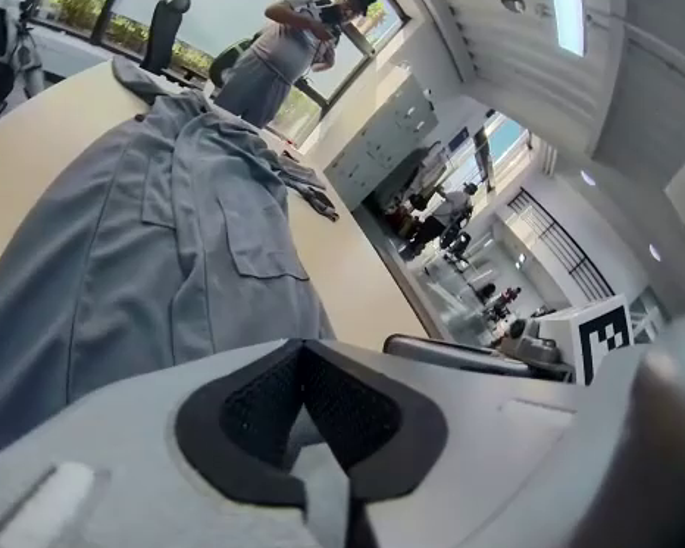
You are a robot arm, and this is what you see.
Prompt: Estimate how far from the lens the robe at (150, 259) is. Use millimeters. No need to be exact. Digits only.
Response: 190

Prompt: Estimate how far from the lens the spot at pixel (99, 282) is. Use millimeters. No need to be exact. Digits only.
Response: 135

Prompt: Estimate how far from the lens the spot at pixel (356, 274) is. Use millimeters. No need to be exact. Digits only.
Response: 579

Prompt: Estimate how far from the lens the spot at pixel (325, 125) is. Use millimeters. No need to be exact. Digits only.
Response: 2217

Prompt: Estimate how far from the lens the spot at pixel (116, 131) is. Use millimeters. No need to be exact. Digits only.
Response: 206

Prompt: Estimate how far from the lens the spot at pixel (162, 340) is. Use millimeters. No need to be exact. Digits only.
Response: 168

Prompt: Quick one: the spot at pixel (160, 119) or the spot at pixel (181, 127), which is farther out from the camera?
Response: spot at pixel (181, 127)

